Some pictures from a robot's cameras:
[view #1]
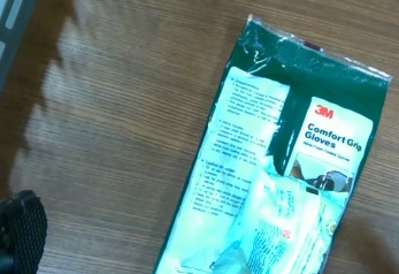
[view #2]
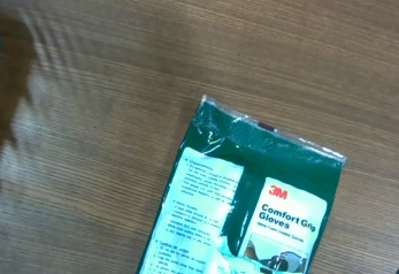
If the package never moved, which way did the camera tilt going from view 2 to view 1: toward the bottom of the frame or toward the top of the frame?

Toward the bottom of the frame.

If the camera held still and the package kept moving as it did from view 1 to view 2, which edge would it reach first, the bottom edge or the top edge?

The bottom edge.

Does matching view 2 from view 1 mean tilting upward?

Yes.

